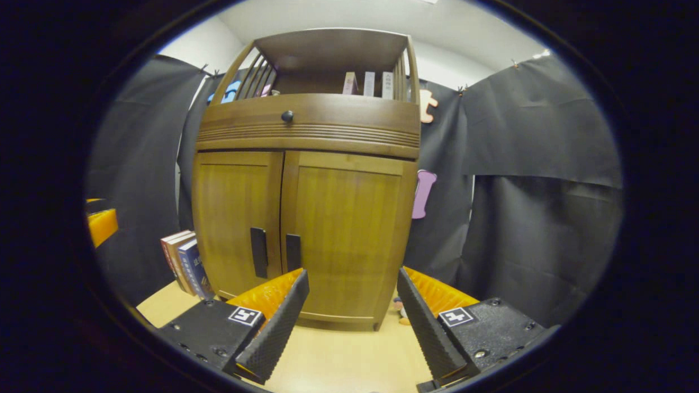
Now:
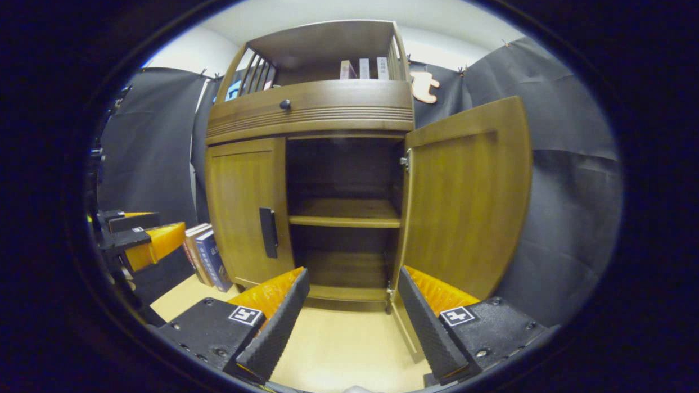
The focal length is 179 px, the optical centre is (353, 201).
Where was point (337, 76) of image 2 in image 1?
[340, 89]
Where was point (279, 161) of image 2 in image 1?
[274, 178]
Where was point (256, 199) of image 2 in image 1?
[247, 215]
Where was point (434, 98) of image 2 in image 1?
[431, 117]
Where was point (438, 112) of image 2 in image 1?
[433, 133]
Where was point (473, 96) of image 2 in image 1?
[469, 118]
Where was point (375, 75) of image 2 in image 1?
[379, 91]
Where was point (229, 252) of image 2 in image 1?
[214, 264]
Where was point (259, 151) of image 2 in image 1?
[253, 165]
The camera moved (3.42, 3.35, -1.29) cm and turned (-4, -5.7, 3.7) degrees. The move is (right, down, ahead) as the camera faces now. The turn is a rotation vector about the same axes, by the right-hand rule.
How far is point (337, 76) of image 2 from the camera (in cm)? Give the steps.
Same point in image 1: (340, 89)
Lens distortion: too large to triangulate
Depth ≈ 68.5 cm
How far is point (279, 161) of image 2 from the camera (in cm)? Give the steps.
Same point in image 1: (274, 178)
Lens distortion: too large to triangulate
Depth ≈ 38.0 cm
